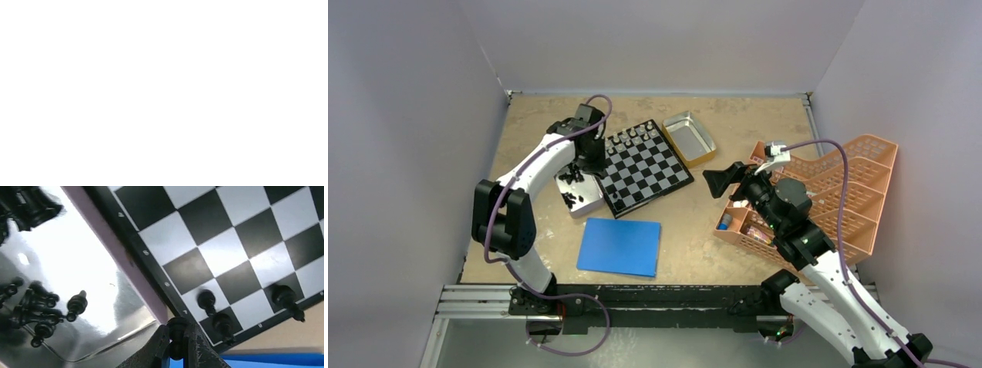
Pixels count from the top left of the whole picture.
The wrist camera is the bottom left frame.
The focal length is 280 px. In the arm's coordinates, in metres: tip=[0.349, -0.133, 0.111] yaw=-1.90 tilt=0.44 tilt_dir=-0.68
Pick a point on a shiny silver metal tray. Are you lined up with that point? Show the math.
Shiny silver metal tray: at (100, 288)
Going straight down, the gripper lands at: (170, 274)
Error right in the picture ~ -0.058 m
Error up in the picture ~ -0.016 m
Picture right, in the arm's axes = (cos(yaw), sin(yaw)) = (cos(-1.90), sin(-1.90)) = (-0.323, -0.946)
Picture up, in the arm's axes = (-sin(yaw), cos(yaw)) = (0.946, -0.323)
Move = error right * picture right + error up * picture up = -0.058 * (-0.323, -0.946) + (-0.016) * (0.946, -0.323) = (0.004, 0.060) m
Goal = tip + move = (0.349, -0.133) + (0.004, 0.060) = (0.353, -0.073) m
Distance to move = sqrt(0.004**2 + 0.060**2) = 0.060 m
Lined up (within 0.02 m)? 0.060 >= 0.02, so no
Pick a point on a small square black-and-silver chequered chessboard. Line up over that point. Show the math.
Small square black-and-silver chequered chessboard: at (279, 211)
Going straight down, the gripper lands at: (170, 274)
Error right in the picture ~ 0.085 m
Error up in the picture ~ 0.048 m
Picture right, in the arm's axes = (cos(yaw), sin(yaw)) = (cos(-1.90), sin(-1.90)) = (-0.323, -0.946)
Picture up, in the arm's axes = (-sin(yaw), cos(yaw)) = (0.946, -0.323)
Move = error right * picture right + error up * picture up = 0.085 * (-0.323, -0.946) + 0.048 * (0.946, -0.323) = (0.018, -0.096) m
Goal = tip + move = (0.349, -0.133) + (0.018, -0.096) = (0.367, -0.229) m
Distance to move = sqrt(0.018**2 + (-0.096)**2) = 0.098 m
Lined up before the move (within 0.02 m)? 0.098 >= 0.02, so no
